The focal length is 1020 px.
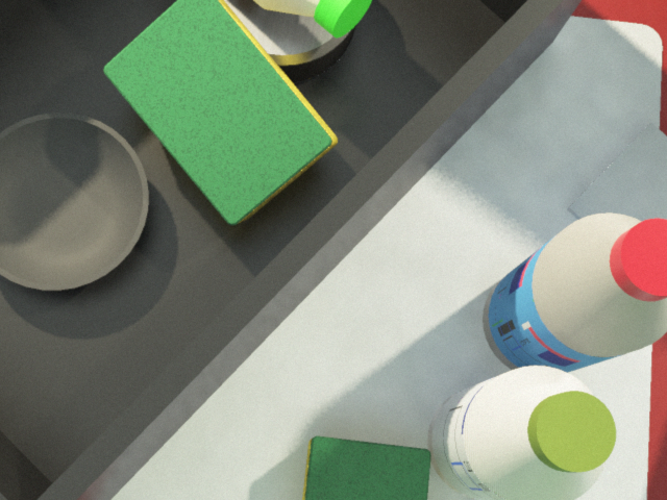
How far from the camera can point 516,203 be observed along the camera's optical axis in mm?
573

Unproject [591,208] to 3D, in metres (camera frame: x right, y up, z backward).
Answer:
(0.142, 0.023, -0.570)

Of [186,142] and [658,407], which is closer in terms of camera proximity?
[186,142]

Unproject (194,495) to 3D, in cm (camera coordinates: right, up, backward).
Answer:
(-7.2, -12.7, -52.7)

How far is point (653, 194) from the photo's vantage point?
57.4 centimetres

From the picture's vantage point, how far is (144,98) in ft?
1.685

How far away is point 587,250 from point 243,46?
0.650ft

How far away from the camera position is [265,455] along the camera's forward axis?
0.534 meters

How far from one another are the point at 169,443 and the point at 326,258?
135 mm

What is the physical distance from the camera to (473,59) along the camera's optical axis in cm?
46.0

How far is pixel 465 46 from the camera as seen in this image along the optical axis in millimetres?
587

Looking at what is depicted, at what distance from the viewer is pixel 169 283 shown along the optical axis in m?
0.546

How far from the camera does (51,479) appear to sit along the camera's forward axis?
1.707 feet

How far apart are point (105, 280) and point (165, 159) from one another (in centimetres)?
7.4

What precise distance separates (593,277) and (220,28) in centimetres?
22.1

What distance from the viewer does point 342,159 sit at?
568 mm

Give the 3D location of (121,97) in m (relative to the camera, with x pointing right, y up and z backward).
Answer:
(-0.118, 0.085, -0.567)

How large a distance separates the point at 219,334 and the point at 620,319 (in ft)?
0.538

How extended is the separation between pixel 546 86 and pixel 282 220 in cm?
17.1
